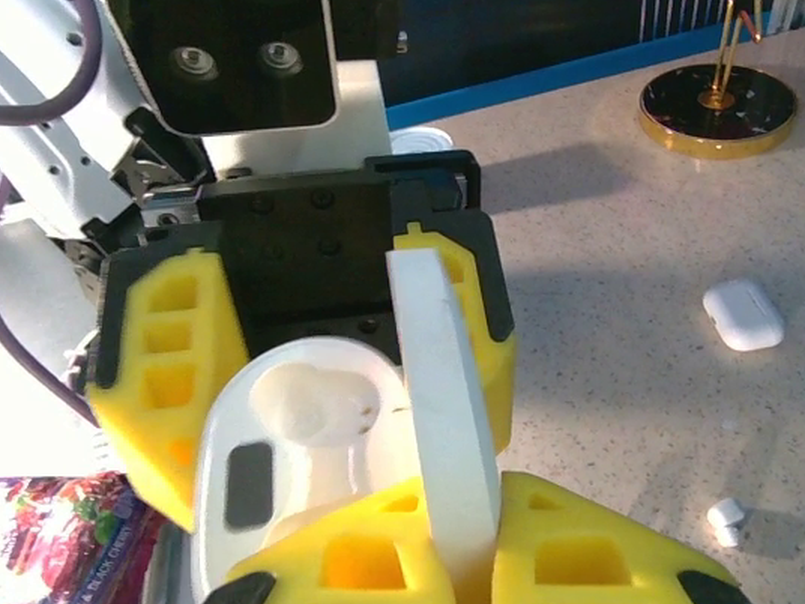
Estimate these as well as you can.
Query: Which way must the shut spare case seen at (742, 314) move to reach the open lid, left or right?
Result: Left
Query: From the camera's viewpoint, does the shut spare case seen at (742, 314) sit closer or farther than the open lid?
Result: Farther
